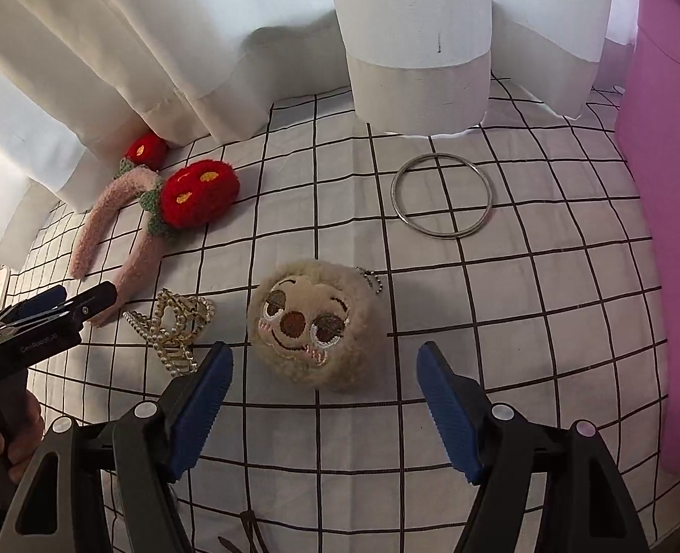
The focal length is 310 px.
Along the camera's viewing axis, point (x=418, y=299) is 180 mm out.
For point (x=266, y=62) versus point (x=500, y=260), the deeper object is point (x=266, y=62).
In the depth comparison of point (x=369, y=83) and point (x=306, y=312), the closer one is point (x=306, y=312).
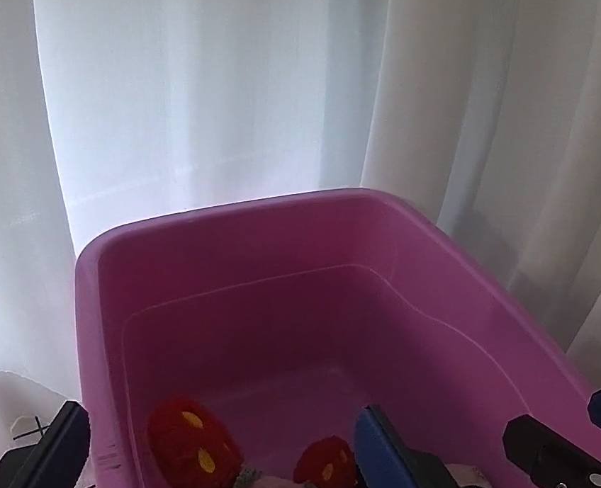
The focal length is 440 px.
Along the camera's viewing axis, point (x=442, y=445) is 310 mm out.
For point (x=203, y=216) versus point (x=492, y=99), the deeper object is point (x=492, y=99).
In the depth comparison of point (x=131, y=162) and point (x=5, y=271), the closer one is point (x=5, y=271).
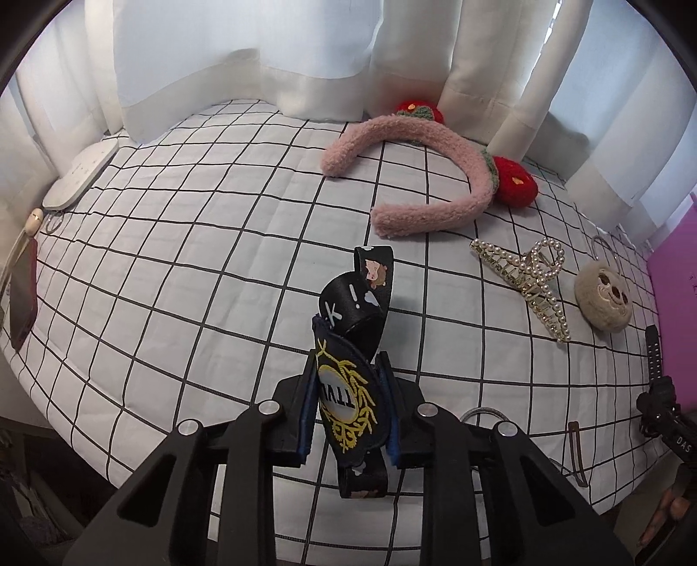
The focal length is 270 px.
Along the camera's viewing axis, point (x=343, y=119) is 270 mm out.
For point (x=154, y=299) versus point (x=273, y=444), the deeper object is point (x=154, y=299).
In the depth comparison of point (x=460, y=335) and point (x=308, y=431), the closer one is point (x=308, y=431).
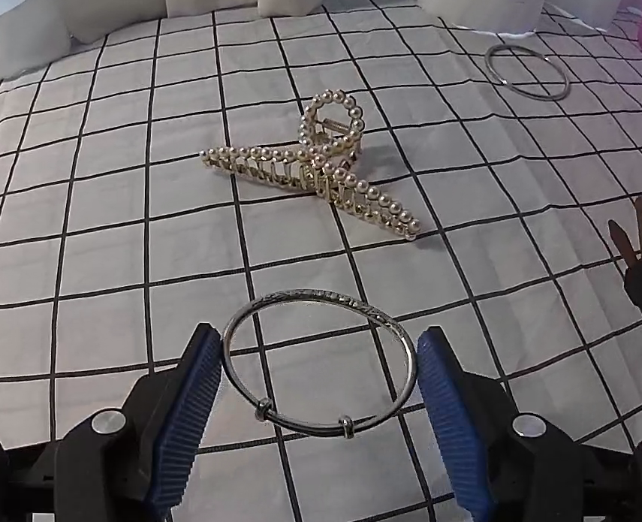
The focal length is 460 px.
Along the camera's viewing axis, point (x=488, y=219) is 225 mm out.
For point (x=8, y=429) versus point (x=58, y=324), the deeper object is point (x=58, y=324).
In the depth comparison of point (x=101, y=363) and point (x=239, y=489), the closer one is point (x=239, y=489).
